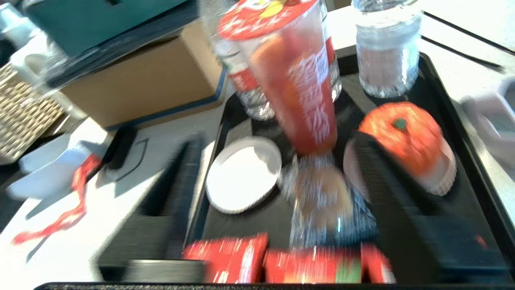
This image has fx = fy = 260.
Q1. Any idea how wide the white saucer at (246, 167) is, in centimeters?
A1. That'd be about 11.4 centimeters.

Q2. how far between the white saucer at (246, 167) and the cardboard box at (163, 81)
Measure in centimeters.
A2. It's about 22.2 centimeters.

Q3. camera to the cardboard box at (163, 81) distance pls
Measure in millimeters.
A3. It's about 448 millimeters away.

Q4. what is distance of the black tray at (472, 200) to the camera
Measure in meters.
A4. Maybe 0.235 meters.

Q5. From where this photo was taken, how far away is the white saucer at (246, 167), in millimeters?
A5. The white saucer at (246, 167) sits about 357 millimeters away.

